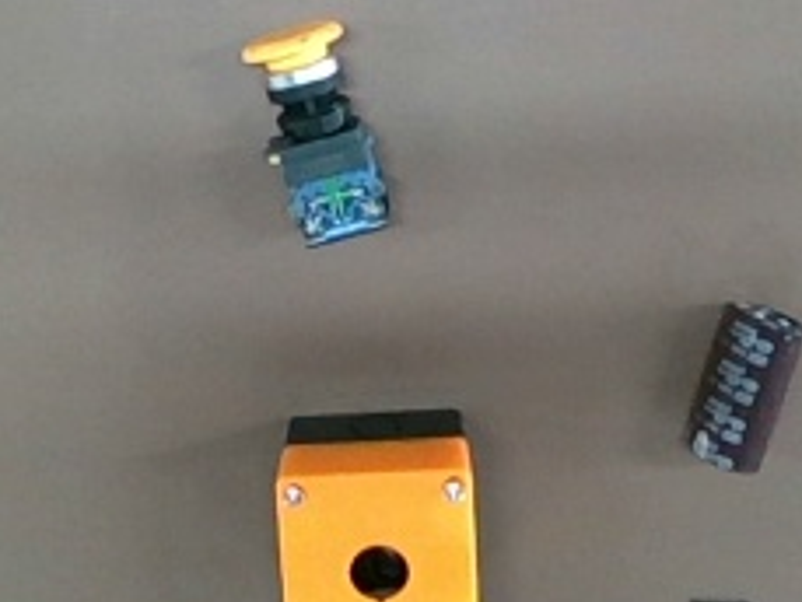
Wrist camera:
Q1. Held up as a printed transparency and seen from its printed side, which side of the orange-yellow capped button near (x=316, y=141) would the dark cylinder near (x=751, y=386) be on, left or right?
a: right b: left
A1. a: right

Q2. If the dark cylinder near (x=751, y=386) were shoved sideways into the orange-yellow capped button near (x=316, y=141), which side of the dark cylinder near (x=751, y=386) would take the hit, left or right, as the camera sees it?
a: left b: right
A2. a: left

